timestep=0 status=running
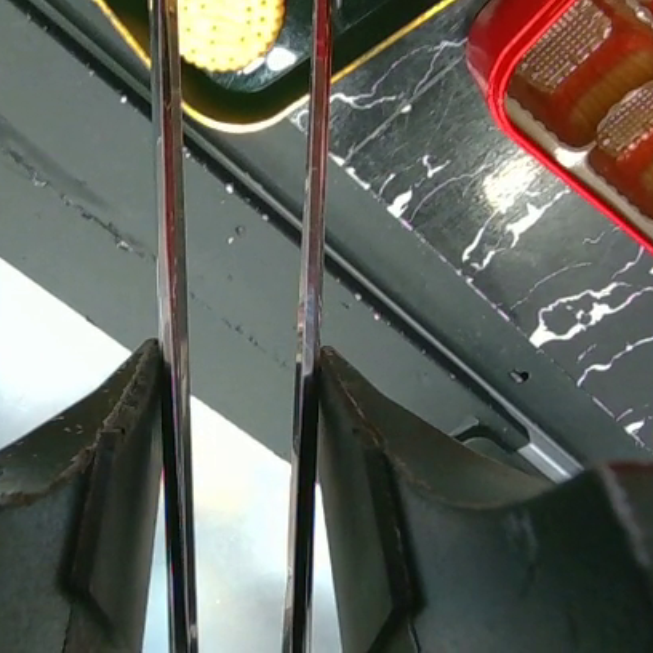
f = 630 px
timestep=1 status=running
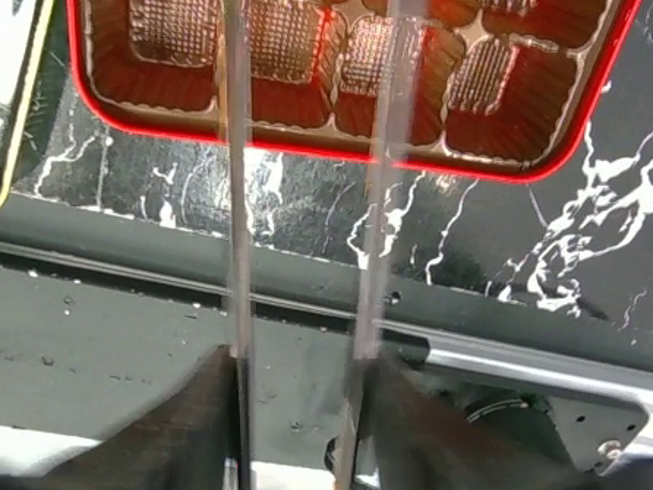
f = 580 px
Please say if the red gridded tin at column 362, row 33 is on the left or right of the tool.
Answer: right
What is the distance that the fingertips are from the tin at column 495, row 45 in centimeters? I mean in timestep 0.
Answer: approx. 13.9 cm
